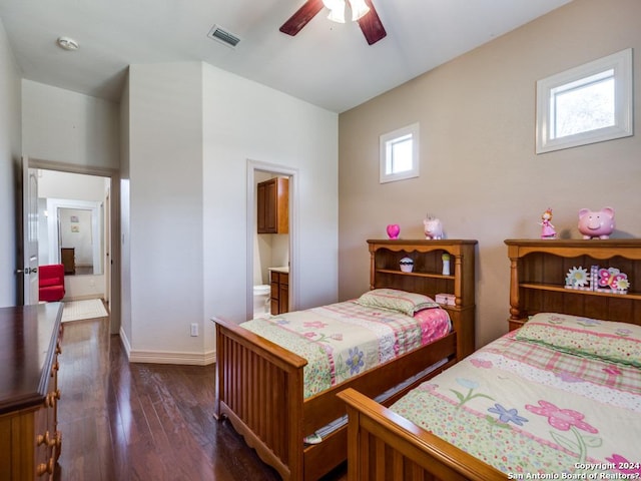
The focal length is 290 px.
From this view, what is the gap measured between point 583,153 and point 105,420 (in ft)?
13.3

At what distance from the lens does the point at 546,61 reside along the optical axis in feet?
7.88

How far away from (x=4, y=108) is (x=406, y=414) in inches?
146

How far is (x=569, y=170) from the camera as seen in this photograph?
7.52 feet

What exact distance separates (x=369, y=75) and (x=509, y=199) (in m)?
2.00

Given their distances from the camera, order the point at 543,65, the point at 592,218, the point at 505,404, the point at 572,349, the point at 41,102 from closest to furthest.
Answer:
the point at 505,404 < the point at 572,349 < the point at 592,218 < the point at 543,65 < the point at 41,102

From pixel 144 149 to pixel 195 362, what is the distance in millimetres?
2265

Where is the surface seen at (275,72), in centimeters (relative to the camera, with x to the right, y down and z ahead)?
(-50, -187, 325)

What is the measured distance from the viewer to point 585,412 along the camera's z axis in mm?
1084

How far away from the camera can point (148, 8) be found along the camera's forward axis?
230 centimetres

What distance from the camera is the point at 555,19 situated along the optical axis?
2340 mm

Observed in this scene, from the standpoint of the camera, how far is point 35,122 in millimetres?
3285

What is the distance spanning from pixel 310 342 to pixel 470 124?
2.59 metres

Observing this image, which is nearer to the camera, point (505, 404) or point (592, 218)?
point (505, 404)

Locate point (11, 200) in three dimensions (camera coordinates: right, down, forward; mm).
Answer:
(-3007, -385, 2830)

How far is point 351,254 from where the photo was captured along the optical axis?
415 centimetres

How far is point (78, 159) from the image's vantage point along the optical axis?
3.52m

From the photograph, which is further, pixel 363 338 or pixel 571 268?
pixel 571 268

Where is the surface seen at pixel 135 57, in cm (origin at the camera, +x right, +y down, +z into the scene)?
(-185, -183, 291)

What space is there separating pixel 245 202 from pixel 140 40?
5.73ft

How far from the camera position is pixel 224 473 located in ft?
5.32

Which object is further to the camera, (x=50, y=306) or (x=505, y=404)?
(x=50, y=306)

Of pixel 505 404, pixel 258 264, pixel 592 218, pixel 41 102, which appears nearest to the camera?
pixel 505 404
